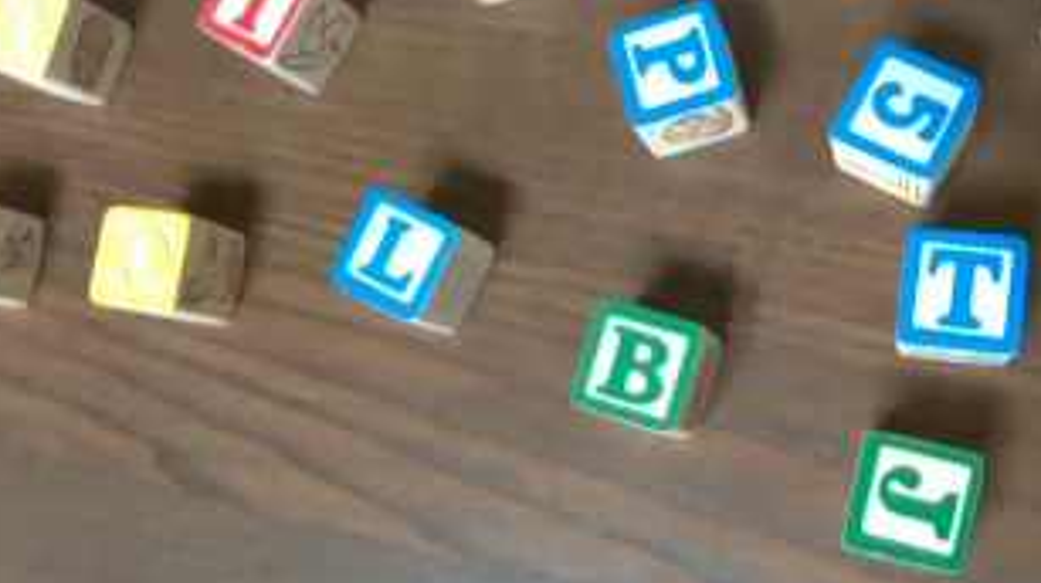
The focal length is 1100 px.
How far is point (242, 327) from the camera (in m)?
0.348
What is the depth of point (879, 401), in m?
0.306
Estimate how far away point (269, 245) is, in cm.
35.0
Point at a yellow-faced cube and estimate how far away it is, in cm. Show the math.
Position in the image: (171, 255)
Opposite edges: (160, 313), (177, 216)
Apparent size = √((177 - 160)² + (313 - 216)²) = 98 px
Physical size ≈ 2.9 cm
Depth = focal length × physical size / apparent size = 1100 × 2.9 / 98 = 32.6 cm
